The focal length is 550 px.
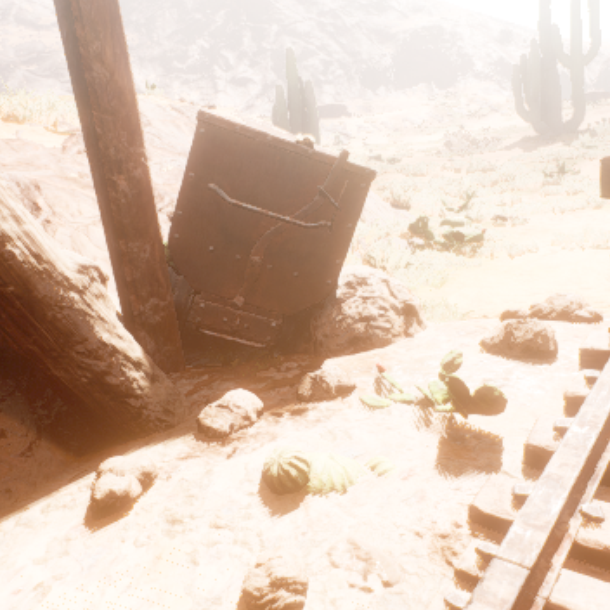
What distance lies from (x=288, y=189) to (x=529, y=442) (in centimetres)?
184

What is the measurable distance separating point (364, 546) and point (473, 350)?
1739 mm

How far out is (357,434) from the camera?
2232 millimetres

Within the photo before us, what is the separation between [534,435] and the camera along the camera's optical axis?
196 centimetres

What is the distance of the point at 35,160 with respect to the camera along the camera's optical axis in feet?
13.3

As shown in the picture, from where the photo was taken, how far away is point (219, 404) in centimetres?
237

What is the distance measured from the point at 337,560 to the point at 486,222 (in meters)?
7.28

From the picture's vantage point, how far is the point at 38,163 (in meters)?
4.03

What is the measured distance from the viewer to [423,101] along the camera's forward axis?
142ft

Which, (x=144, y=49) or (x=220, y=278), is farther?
(x=144, y=49)

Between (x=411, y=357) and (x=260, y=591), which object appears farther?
(x=411, y=357)

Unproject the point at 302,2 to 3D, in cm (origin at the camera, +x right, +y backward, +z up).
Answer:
(-26, -5457, 2908)

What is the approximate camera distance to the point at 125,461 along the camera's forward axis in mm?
2004

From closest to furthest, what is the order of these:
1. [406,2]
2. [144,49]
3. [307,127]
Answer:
[307,127] < [144,49] < [406,2]

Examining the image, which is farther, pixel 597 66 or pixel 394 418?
pixel 597 66

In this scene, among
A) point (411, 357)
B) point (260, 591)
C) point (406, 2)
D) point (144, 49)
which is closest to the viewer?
point (260, 591)

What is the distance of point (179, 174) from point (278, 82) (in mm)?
45998

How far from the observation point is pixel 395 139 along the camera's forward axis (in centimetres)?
3004

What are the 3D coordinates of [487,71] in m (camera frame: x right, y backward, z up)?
(15.34, -47.36, 19.48)

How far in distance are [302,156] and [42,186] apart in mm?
1893

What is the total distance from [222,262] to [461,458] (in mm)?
1739

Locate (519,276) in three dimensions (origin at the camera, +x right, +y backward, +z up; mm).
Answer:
(2039, -5311, 265)

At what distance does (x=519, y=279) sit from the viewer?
16.8ft
